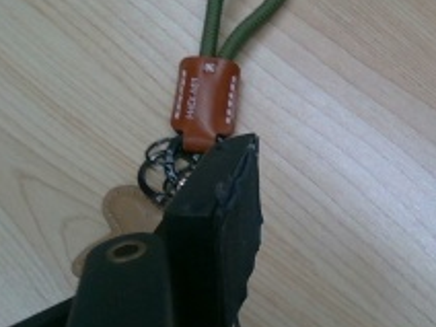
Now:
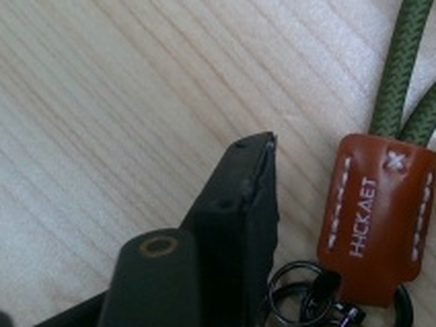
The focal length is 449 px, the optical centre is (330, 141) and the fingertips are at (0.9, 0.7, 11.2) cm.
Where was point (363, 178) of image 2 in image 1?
[191, 77]
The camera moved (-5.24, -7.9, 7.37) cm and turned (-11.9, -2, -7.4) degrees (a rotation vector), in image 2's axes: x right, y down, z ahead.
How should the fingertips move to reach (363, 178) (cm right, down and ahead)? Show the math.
Match in image 1: (191, 77)
Lens distortion: small
Corrected for the turn = (191, 77) rotated by (11.9, 2, 7.4) degrees = (217, -39)
Shift in y = -39 − 178 = -217 px
Pixels from centre = -39 − 141 = -180 px
Depth = (focal length × move down − pixels from centre × move ahead) ÷ shift = (449 × (-7.9) − (-180) × 7.37) ÷ (-217) = (-3547.1 − (-1326.6)) ÷ (-217) = -2220.5 ÷ (-217) = 10.2 cm
Right of the camera = (x − centre x) × depth ÷ focal length = (363 − 330) × 10.2 ÷ 449 = 0.7 cm
Down from the camera = (y − centre y) × depth ÷ focal length = (178 − 141) × 10.2 ÷ 449 = 0.8 cm
Offset = (right, down, depth) − fingertips = (0.7, 0.8, 10.2) − (0.9, 0.7, 11.2) = (-0.2, 0.1, -1.0) cm
Would closing now pinch that exact spot? yes
